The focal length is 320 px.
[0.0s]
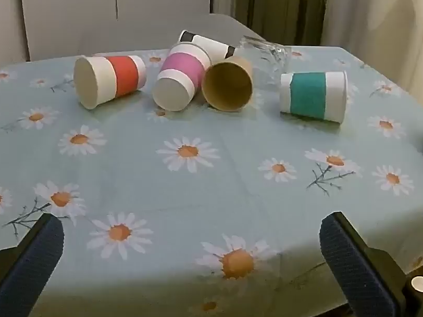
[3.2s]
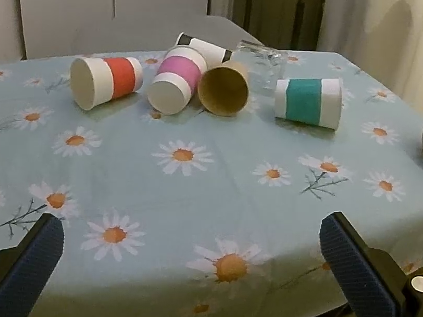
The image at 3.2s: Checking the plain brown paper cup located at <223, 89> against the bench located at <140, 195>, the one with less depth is the bench.
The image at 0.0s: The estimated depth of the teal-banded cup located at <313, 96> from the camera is 40.2cm.
